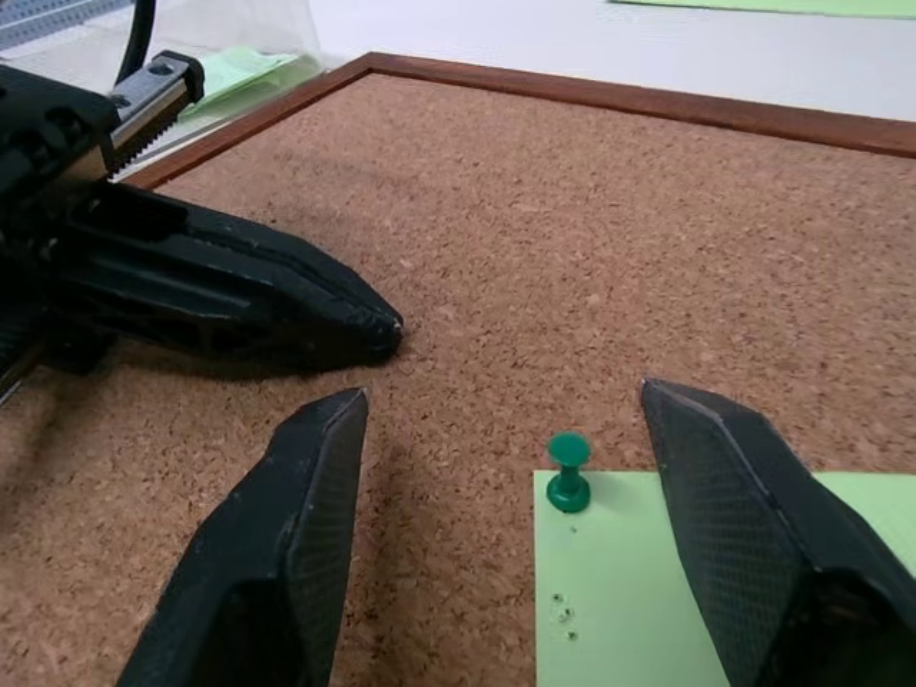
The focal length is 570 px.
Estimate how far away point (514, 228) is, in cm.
16.1
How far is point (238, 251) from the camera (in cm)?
12.4
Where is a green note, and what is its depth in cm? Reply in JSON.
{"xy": [674, 573], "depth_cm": 8.8}
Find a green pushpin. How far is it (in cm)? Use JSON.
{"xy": [568, 473], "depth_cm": 9.4}
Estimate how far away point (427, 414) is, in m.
0.118
